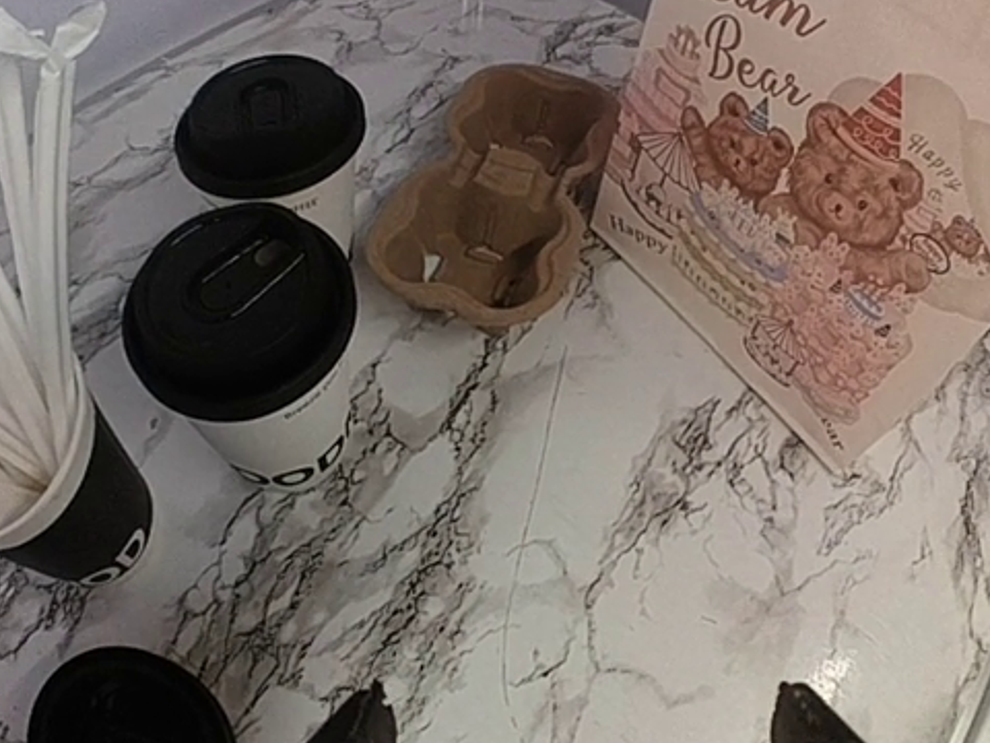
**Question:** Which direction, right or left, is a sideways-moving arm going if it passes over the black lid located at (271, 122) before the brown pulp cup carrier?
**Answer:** right

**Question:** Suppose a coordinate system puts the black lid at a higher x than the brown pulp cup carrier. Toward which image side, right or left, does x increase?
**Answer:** left

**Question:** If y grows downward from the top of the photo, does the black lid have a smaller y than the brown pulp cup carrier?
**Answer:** yes

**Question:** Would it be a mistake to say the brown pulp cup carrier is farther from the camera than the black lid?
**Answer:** no

